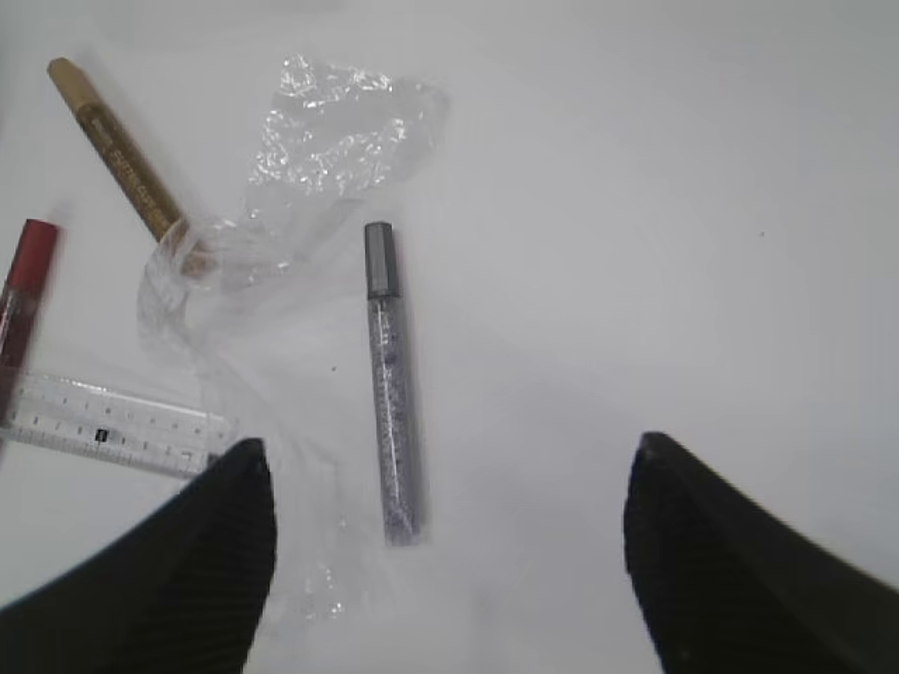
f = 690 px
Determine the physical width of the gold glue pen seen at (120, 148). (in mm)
17 millimeters
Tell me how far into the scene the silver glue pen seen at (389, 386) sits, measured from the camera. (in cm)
27.4 centimeters
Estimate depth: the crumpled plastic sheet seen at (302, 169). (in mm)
310 millimeters
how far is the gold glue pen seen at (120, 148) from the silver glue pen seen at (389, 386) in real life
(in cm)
16.7 centimeters
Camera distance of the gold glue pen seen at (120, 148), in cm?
31.3 centimeters
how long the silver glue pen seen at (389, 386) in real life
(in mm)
130 millimeters
